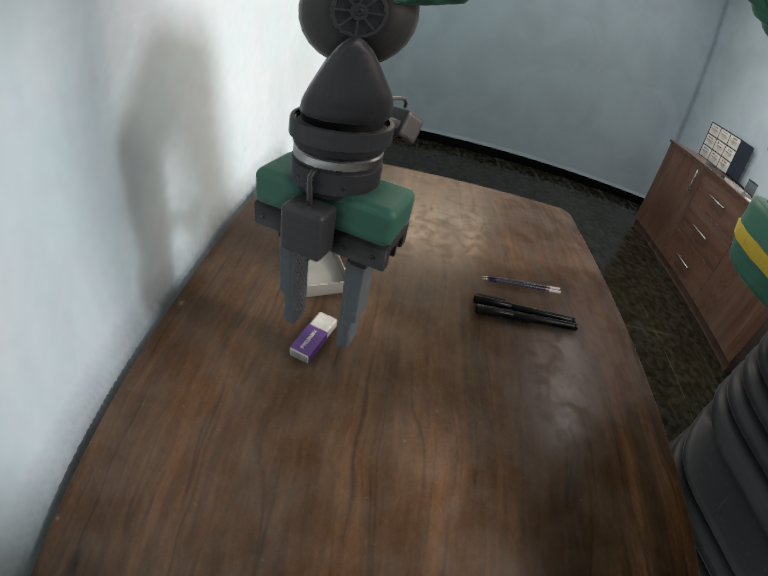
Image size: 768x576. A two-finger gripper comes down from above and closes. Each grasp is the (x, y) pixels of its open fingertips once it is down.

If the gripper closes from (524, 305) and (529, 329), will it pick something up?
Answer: Yes

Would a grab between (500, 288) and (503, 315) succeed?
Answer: No

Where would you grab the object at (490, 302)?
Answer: [[523, 303], [525, 330]]

